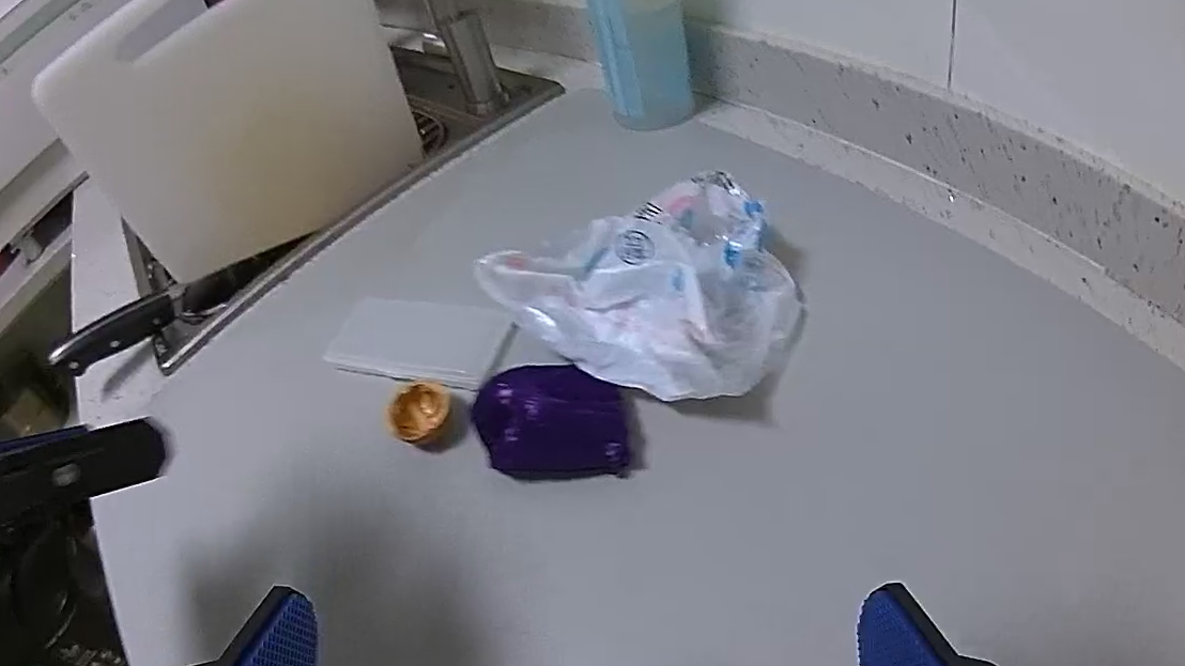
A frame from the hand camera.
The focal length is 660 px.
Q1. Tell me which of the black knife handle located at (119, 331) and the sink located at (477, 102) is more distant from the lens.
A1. the sink

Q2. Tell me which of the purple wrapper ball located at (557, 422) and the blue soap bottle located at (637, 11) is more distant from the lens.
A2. the blue soap bottle

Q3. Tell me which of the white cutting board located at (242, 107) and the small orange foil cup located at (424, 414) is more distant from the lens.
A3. the white cutting board

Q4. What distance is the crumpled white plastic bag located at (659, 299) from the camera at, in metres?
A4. 0.291 metres

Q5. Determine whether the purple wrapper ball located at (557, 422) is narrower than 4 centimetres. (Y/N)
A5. N

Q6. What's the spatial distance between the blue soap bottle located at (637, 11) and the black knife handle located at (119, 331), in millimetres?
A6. 441 millimetres

